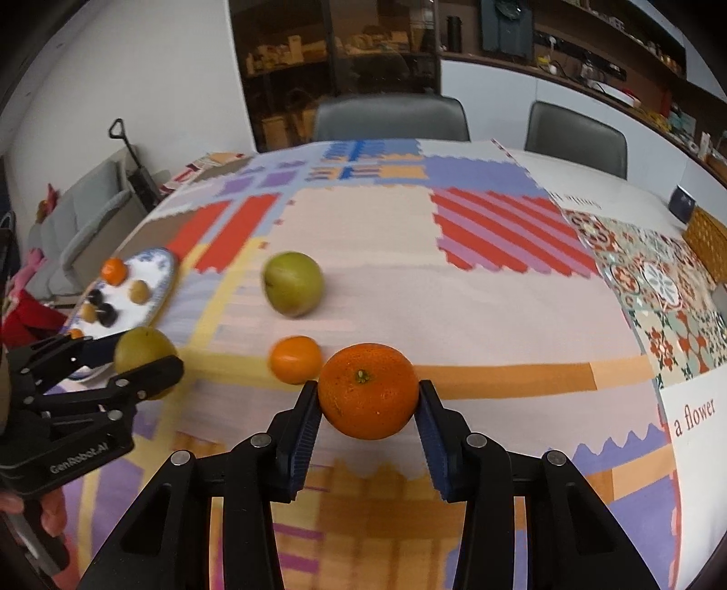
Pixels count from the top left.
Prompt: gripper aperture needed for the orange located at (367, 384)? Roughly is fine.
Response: I'd say 38mm.

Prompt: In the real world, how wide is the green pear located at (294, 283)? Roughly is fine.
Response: 45mm wide.

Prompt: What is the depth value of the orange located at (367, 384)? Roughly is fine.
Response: 97mm or so.

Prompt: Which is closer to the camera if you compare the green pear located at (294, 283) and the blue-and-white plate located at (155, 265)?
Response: The green pear is closer to the camera.

